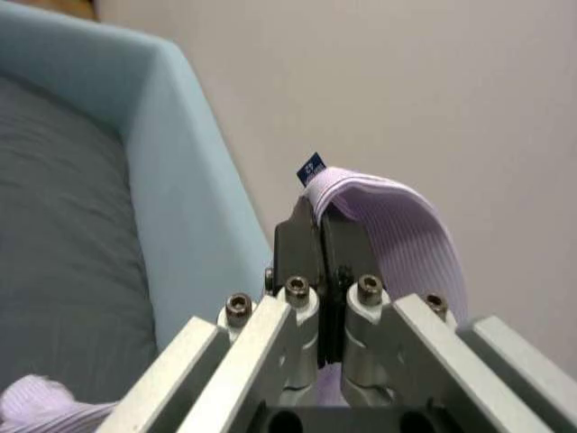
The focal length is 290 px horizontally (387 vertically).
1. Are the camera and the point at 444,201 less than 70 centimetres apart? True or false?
true
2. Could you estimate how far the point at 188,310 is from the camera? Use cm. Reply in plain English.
In this image, the depth of the point at 188,310 is roughly 81.3 centimetres.
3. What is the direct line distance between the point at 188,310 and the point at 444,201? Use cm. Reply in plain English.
distance from the point at 188,310 to the point at 444,201 is roughly 66.1 centimetres
